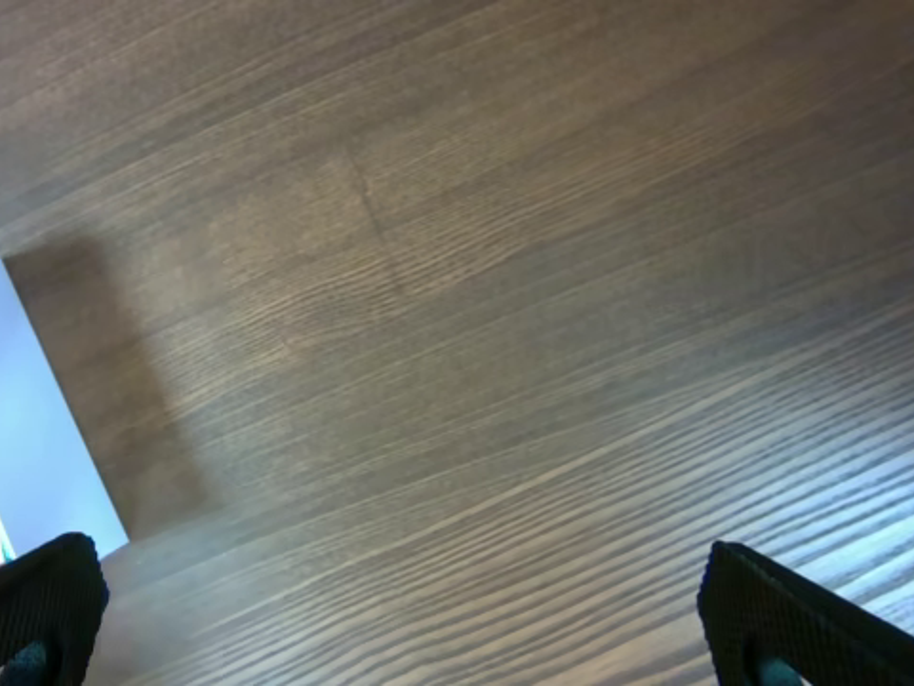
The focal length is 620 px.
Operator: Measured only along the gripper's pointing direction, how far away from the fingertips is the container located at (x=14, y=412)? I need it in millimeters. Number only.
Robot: 203
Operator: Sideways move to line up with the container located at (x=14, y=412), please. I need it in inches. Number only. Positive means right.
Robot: -8.0
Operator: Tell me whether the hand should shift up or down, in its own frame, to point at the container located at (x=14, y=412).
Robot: down
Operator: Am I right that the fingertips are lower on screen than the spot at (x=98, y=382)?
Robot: yes
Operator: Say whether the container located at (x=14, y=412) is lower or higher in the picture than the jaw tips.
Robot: higher
